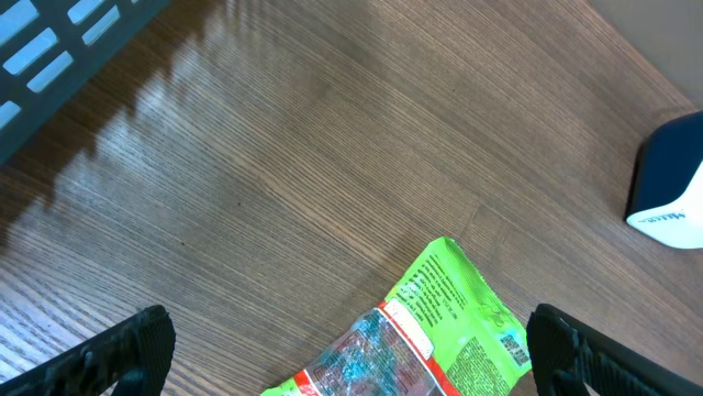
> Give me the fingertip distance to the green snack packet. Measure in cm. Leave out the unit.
18.8
